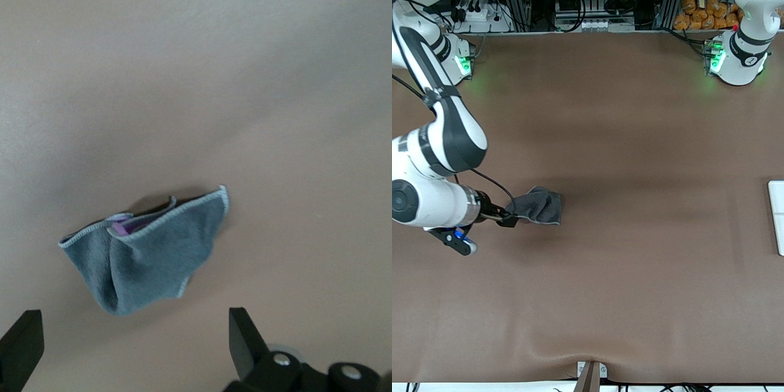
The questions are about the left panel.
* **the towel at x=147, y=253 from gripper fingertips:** 0.120 m.
